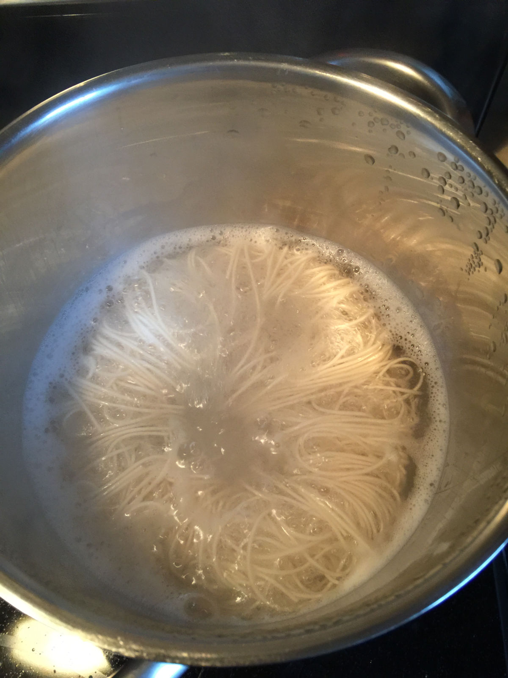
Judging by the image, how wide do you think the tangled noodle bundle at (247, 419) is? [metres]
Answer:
0.180 metres
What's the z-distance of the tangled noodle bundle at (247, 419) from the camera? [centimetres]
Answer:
42.4 centimetres
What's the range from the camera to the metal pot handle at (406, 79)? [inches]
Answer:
15.3 inches
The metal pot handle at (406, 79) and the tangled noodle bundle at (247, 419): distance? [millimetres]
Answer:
193 millimetres
